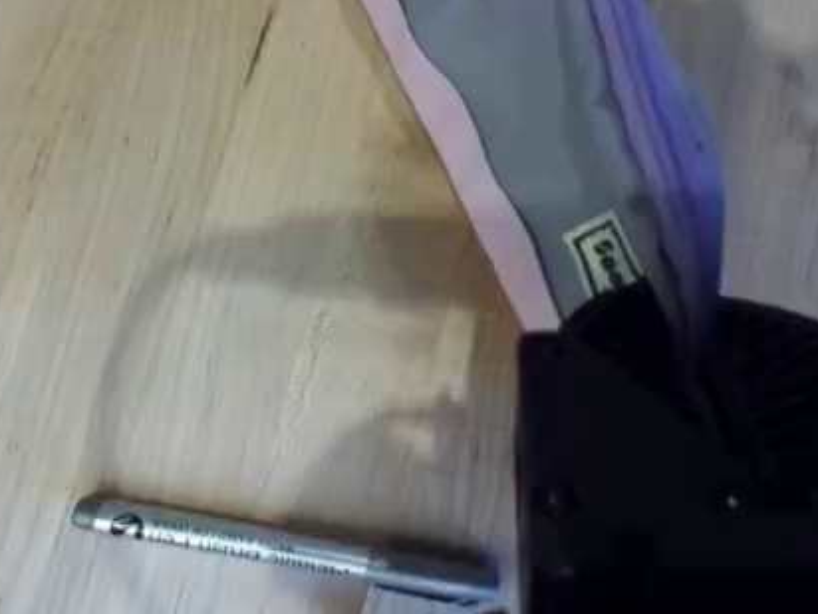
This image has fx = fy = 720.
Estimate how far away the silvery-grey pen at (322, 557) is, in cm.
23.7
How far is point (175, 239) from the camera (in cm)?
25.6
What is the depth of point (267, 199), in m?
0.260
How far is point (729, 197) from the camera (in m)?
0.275
